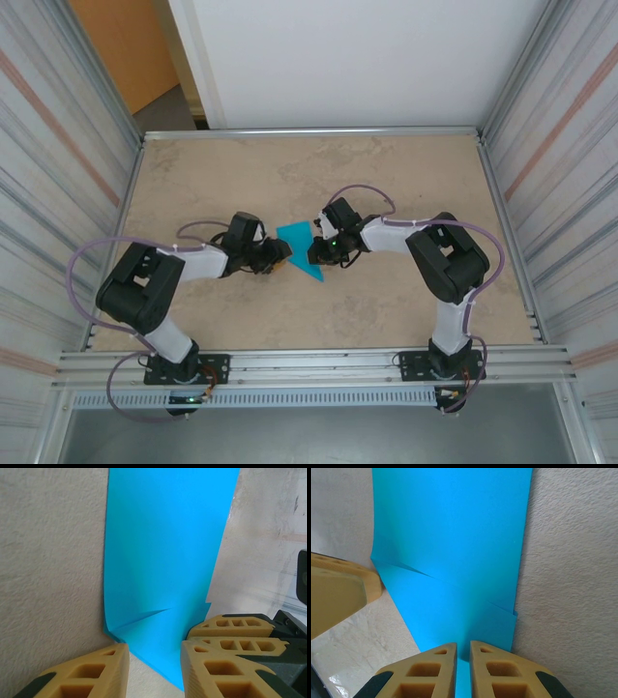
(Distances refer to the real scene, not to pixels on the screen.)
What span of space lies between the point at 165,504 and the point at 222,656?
2.89 inches

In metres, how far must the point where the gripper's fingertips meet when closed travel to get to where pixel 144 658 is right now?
0.03

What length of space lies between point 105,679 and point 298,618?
0.70 m

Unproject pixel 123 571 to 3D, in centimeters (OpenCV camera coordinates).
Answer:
(-1.3, -0.5, 8.5)

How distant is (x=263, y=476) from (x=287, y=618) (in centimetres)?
13.1

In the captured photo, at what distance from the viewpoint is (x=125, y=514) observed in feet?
0.26

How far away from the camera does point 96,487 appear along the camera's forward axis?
2.60 inches

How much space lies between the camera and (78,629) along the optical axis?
7.8 cm

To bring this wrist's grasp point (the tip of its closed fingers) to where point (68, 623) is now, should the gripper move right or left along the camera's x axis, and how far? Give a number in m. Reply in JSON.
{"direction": "left", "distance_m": 0.034}

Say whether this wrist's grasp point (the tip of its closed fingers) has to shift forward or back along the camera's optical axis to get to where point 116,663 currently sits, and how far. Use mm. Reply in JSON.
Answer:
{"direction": "back", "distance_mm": 23}

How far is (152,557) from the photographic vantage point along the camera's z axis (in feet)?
0.32

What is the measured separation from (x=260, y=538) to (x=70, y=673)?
0.774 ft

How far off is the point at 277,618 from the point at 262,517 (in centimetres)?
10.8

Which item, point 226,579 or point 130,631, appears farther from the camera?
point 226,579

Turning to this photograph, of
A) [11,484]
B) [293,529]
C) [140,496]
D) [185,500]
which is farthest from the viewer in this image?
[293,529]

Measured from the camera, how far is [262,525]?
0.687ft

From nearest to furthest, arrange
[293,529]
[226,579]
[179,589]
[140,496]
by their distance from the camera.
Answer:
[140,496], [179,589], [226,579], [293,529]

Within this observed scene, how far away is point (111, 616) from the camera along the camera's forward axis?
0.09 m

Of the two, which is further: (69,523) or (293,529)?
(293,529)

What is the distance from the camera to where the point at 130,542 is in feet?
0.27

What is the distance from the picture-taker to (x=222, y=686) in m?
0.06

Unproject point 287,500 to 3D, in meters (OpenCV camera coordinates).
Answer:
(0.190, -0.114, 0.258)

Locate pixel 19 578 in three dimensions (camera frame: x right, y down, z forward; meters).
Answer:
(-0.041, -0.001, 0.057)

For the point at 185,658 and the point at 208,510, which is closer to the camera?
the point at 185,658

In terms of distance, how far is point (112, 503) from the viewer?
2.84 inches

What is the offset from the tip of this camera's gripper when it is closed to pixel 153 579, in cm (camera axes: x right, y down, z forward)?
(0.0, -3.6, 0.8)

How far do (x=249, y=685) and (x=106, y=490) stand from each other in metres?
0.08
